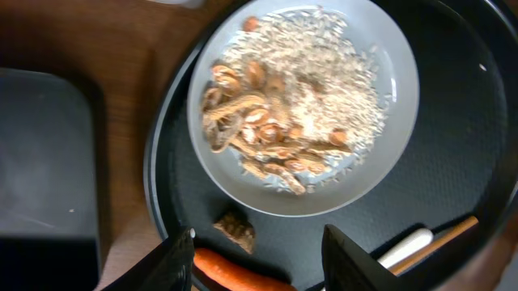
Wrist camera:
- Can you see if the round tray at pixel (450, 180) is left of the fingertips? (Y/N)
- N
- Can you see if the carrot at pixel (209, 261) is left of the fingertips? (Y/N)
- Y
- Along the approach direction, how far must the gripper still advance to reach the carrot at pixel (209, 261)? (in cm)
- 10.9 centimetres
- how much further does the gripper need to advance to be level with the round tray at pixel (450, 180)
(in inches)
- 6.2 inches
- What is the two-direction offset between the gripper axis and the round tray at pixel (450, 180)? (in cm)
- 20.0 centimetres right, 8.0 centimetres down
